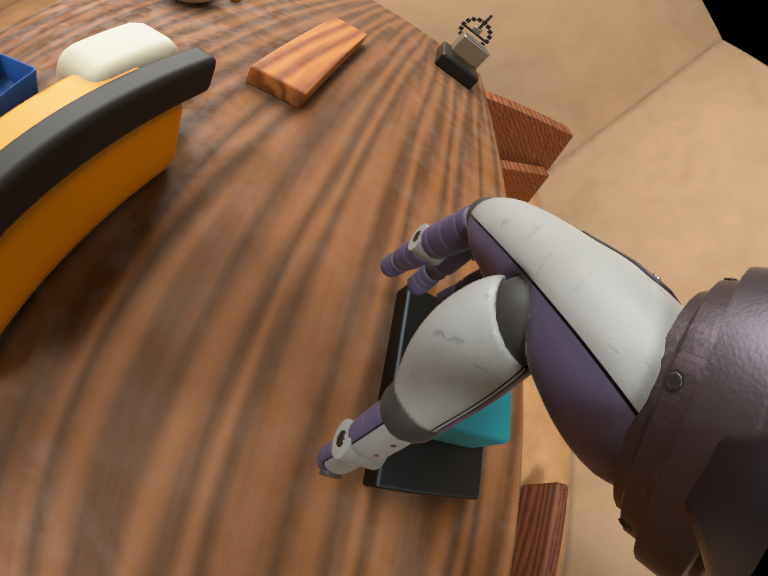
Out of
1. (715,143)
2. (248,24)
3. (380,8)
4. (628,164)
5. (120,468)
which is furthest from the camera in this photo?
(628,164)

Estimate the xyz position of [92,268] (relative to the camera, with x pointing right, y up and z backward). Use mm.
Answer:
(-228, 15, -191)

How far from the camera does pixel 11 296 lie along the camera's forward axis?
12.2cm

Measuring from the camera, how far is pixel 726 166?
50.44 inches

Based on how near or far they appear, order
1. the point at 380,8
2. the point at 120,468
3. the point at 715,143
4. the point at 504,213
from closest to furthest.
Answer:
the point at 504,213 → the point at 120,468 → the point at 380,8 → the point at 715,143

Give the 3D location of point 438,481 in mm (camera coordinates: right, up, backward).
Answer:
(48, -169, -256)

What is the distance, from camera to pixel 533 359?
6.8 cm

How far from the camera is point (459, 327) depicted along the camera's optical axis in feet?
0.273

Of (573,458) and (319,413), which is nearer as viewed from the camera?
(319,413)

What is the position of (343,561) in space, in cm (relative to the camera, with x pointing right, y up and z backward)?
(-3.2, -21.9, -20.3)

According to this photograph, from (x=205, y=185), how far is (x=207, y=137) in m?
0.071

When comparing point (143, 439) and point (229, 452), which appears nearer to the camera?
point (143, 439)

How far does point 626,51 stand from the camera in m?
1.811

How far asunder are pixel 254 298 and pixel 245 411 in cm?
9.4

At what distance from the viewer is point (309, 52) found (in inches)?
17.10

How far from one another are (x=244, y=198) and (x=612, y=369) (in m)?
0.324

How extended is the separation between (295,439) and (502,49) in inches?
120.21

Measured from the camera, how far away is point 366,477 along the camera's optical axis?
242 millimetres

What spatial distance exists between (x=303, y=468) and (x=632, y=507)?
239mm

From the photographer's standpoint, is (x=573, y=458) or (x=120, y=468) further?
(x=573, y=458)

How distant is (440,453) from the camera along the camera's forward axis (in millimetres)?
270

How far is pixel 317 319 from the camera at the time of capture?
0.291 m

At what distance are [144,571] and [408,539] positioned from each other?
21.9cm
